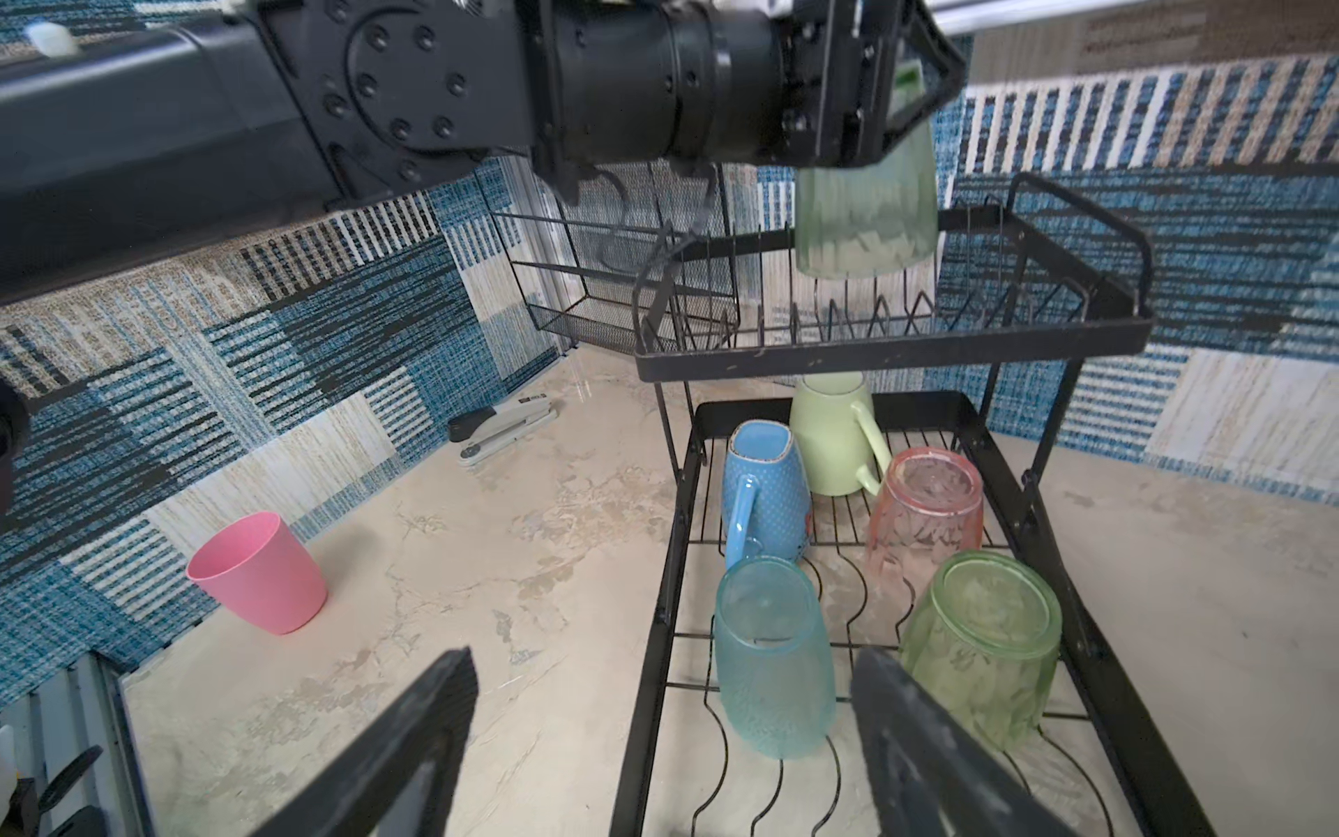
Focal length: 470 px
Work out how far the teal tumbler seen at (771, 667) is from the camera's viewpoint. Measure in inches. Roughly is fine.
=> Approximately 10 inches.
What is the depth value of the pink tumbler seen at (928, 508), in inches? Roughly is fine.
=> The depth is 13 inches.
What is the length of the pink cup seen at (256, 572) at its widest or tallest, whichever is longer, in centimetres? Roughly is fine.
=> Estimated 12 centimetres.
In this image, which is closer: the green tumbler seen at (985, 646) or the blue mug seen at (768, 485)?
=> The green tumbler is in front.
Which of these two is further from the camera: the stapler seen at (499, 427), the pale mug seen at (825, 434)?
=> The stapler.
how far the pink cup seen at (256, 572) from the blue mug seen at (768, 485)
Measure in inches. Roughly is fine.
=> My estimate is 19 inches.
